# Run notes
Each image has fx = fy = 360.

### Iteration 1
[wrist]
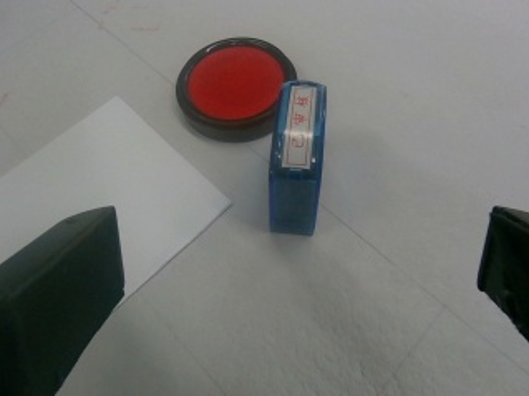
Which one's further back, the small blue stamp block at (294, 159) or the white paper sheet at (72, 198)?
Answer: The white paper sheet, I'd say.
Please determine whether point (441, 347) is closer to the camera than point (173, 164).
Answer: Yes.
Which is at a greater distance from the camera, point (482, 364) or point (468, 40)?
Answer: The farther one is point (468, 40).

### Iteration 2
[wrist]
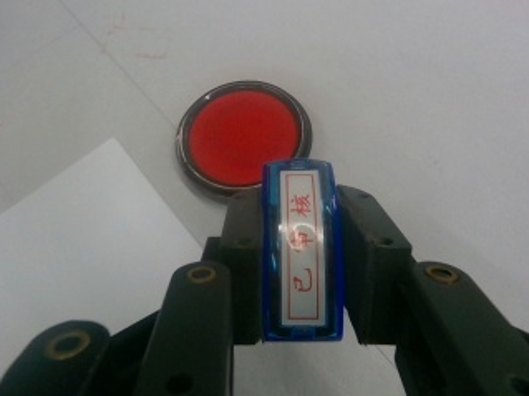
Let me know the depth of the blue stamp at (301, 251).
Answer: Somewhere near 8.4 centimeters.
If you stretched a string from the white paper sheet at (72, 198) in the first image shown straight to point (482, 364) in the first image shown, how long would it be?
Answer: About 20.9 centimeters apart.

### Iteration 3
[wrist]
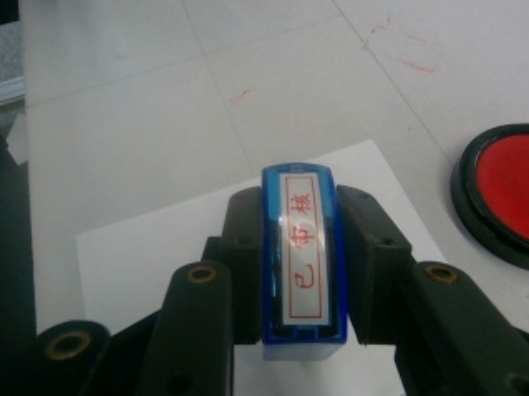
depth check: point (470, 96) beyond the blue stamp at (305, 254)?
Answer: Yes.
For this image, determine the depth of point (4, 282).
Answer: Close to 17.3 centimeters.

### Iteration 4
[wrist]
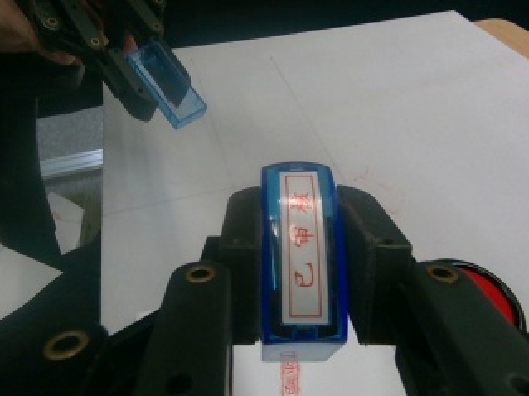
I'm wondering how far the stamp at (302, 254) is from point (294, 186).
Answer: About 1.8 centimeters, straight-line.
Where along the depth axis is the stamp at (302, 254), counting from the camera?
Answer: That's 8.3 centimeters.
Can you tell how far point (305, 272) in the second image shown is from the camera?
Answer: Looks like 8.3 centimeters.
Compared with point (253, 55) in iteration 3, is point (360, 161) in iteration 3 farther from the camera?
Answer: No.
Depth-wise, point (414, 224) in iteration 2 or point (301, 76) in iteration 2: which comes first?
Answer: Point (414, 224) in iteration 2 is closest.
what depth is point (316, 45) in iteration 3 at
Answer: 21.6 centimeters.
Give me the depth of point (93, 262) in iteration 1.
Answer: It's about 7.7 centimeters away.
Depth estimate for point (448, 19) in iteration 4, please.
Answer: Close to 49.9 centimeters.
